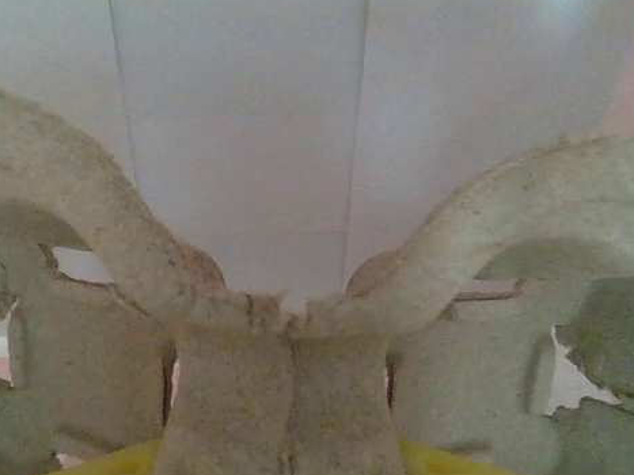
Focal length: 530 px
Compare the depth of the moulded-pulp carrier at pixel (277, 391) and the spot at (219, 65); which is closer to the camera? Tell me briefly. -> The moulded-pulp carrier at pixel (277, 391) is in front.
Ranking the spot at (485, 243) and the spot at (208, 137) by distance from the camera, which comes out farther? Tell me briefly. -> The farther one is the spot at (208, 137).
what is distance of the spot at (167, 23) to the camera
(in meters) Tell me briefly. -> 0.137 meters or so.
Where along the depth axis is the spot at (103, 49), counting from the camera in meters? Tell me briefly. -> The depth is 0.137 meters.
So how far away from us is the spot at (517, 230) in this picture in meters? Tell me briefly. -> Maybe 0.067 meters.
Tell me the distance between the camera and the spot at (521, 143). (in meters) Tell me briefly. -> Its depth is about 0.166 meters.
